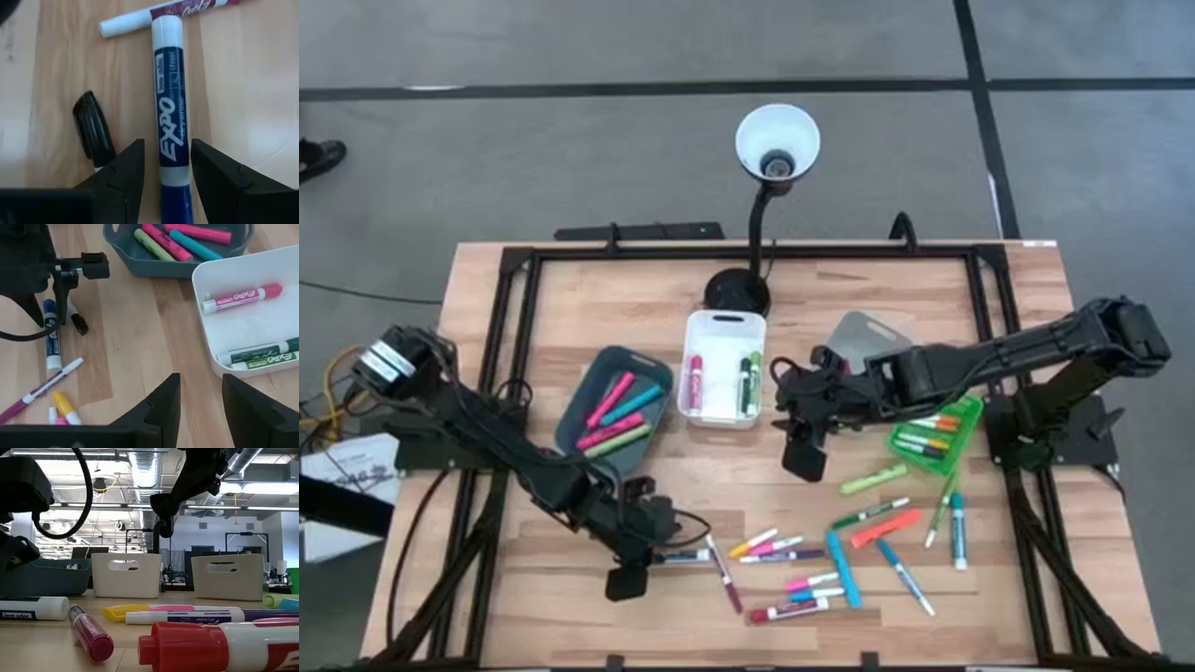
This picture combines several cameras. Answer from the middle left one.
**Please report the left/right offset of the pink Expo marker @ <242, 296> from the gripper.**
right: 0.077 metres

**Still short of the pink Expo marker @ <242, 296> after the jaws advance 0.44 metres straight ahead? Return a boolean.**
false

